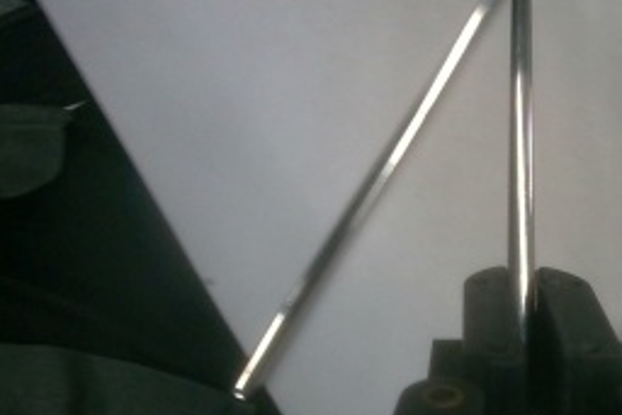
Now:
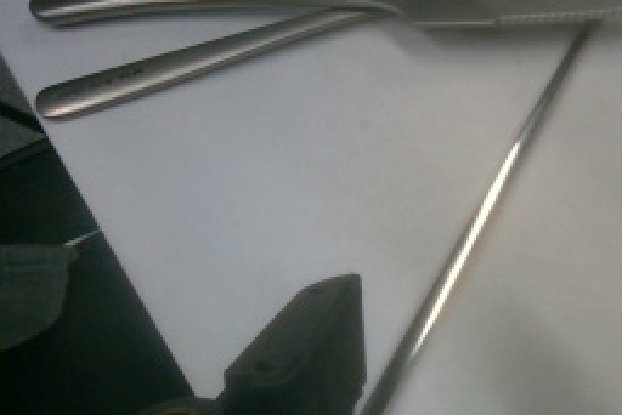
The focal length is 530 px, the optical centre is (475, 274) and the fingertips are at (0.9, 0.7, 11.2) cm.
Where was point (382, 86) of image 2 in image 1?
out of view
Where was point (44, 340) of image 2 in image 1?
[49, 193]
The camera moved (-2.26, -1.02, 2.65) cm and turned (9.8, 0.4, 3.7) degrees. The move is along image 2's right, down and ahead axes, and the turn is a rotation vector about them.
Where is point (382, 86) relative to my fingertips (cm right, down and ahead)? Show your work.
Match in image 1: out of view, so can't triangulate
Depth ≈ 17.7 cm
Right of the camera = (x − centre x) × depth ÷ focal length = (382 − 475) × 17.7 ÷ 530 = -3.1 cm
Down from the camera = (y − centre y) × depth ÷ focal length = (86 − 274) × 17.7 ÷ 530 = -6.3 cm
From the fingertips = (right, down, depth) − fingertips = (-3.1, -6.3, 17.7) − (0.9, 0.7, 11.2) = (-4.0, -7.0, 6.5) cm
Between the fingers? no
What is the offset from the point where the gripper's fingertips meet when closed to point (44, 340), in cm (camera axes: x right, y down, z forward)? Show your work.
Match in image 1: (49, 193)
Lens distortion: small, but the parallax is too slight for a reliable depth
Depth ≈ 21.2 cm
Right of the camera ≈ -17.4 cm
Down from the camera ≈ 2.7 cm
From the fingertips = (right, down, depth) − fingertips = (-17.4, 2.7, 21.2) − (0.9, 0.7, 11.2) = (-18.3, 2.0, 10.0) cm
Between the fingers? no
